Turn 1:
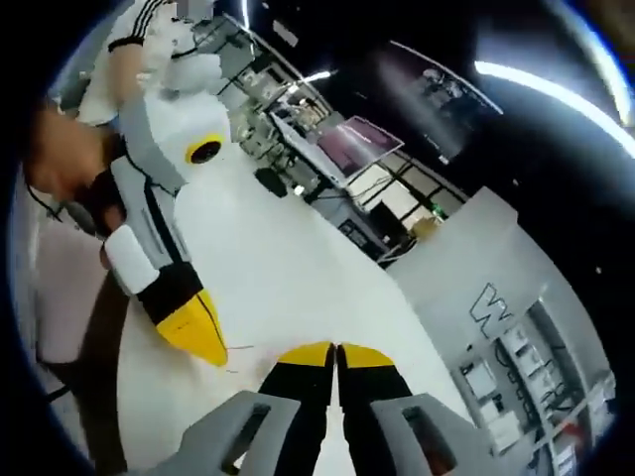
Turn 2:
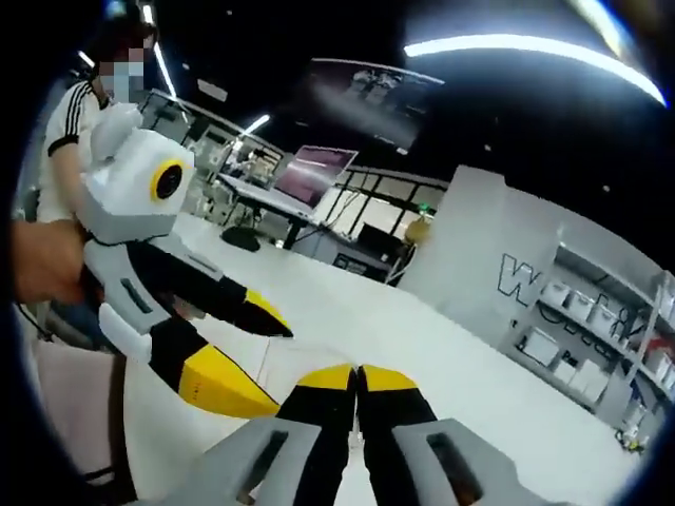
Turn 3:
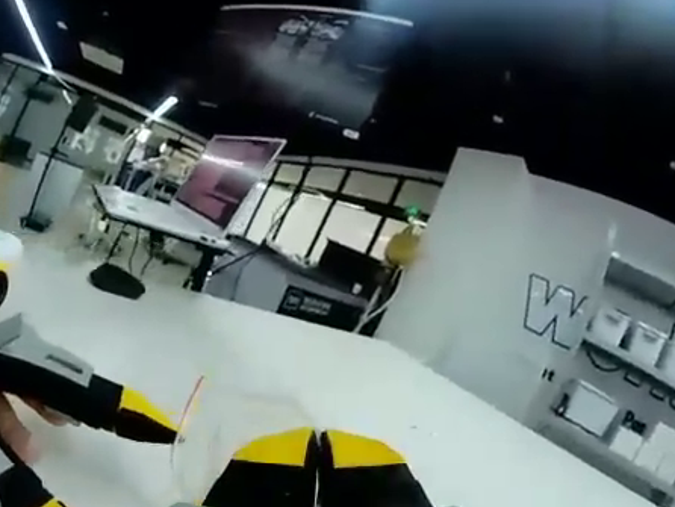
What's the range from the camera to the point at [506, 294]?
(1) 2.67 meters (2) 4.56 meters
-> (1) 2.67 meters
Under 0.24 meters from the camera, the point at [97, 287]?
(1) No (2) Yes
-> (1) No
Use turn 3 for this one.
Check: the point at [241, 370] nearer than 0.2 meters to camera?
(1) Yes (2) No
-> (2) No
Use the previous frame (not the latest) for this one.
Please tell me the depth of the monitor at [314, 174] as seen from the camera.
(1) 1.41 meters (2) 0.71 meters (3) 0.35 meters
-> (2) 0.71 meters
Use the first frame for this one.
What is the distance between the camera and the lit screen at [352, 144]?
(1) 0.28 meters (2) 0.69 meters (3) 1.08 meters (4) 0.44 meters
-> (2) 0.69 meters
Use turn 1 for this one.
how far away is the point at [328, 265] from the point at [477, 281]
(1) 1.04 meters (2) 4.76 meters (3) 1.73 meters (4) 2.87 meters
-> (4) 2.87 meters
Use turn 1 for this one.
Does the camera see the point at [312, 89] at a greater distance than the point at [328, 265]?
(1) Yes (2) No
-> (1) Yes
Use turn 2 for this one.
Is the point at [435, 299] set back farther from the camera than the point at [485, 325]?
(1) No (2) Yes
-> (2) Yes
